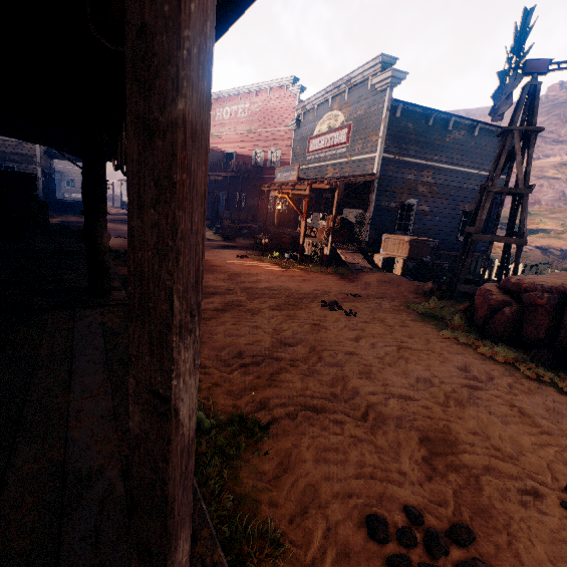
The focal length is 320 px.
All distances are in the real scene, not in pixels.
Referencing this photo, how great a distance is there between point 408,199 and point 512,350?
32.7 feet

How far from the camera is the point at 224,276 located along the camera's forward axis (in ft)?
35.6

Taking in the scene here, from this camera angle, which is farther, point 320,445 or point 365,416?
point 365,416

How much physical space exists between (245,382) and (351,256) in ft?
33.6

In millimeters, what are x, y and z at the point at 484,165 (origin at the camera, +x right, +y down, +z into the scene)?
(9907, -5860, 16196)

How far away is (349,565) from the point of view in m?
2.40

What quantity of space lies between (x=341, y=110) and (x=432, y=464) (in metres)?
17.1

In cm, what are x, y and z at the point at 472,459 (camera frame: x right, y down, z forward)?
(209, 195, 364)

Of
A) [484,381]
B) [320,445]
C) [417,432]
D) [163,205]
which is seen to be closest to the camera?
[163,205]

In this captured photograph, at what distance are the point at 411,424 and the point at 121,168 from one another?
4850mm

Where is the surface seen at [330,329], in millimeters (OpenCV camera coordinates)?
(1019, 1007, 7040)

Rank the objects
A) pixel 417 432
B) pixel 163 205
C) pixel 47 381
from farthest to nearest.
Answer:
pixel 417 432 > pixel 47 381 > pixel 163 205

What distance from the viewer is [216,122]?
33.1 meters

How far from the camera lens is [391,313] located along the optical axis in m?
8.74

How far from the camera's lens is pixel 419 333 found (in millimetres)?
7414

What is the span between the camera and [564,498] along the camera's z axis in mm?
3246

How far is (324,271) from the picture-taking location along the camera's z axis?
1347cm

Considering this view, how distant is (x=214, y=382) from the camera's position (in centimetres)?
452

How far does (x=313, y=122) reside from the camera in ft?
64.3

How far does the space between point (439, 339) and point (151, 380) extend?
738cm

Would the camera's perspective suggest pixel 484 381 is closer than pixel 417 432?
No

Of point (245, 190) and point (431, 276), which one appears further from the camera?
point (245, 190)

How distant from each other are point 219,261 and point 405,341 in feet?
28.2
